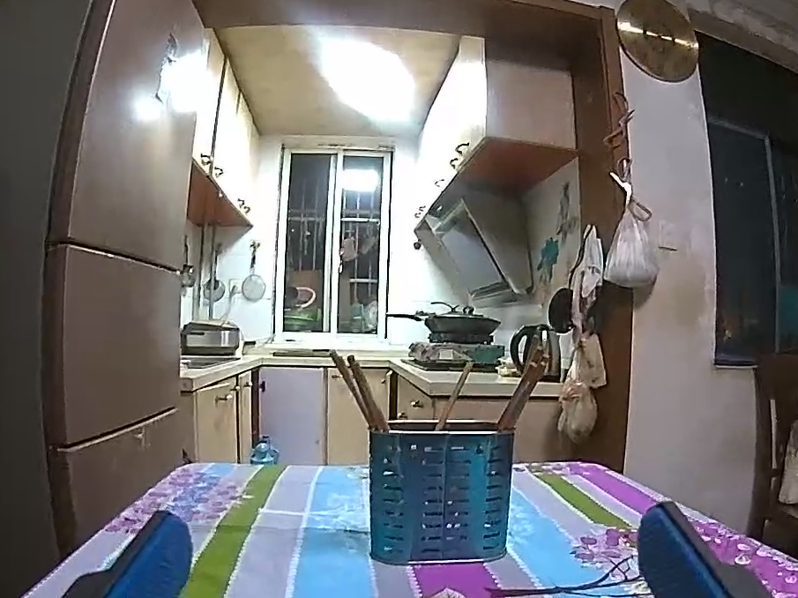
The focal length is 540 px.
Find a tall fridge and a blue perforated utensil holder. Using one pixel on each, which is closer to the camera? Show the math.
Tall fridge: pixel (42, 62), depth ≈ 73.2 cm
Blue perforated utensil holder: pixel (439, 488), depth ≈ 53.2 cm
Depths: 53.2 < 73.2
Answer: blue perforated utensil holder
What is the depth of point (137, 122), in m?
0.93
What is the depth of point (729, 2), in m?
1.61
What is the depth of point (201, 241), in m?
3.35
